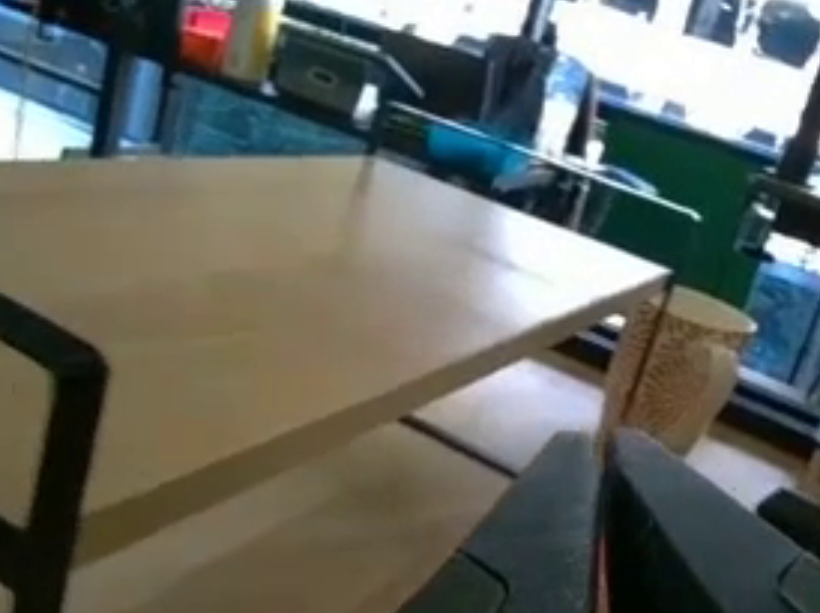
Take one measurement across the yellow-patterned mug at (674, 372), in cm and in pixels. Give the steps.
Actual span ≈ 7.8 cm
Endpoints: (618, 352), (730, 392)
Span in pixels = √((730 - 618)² + (392 - 352)²) = 119 px
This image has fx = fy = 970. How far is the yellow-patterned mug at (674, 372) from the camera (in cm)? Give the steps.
Depth = focal length · actual span / span in pixels = 970 · 7.8 / 119 = 63.6 cm
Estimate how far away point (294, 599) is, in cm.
40.4
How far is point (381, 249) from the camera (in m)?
0.391
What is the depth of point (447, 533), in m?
0.492
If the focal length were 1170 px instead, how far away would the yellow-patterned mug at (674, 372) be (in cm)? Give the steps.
Depth = focal length · actual span / span in pixels = 1170 · 7.8 / 119 = 76.7 cm
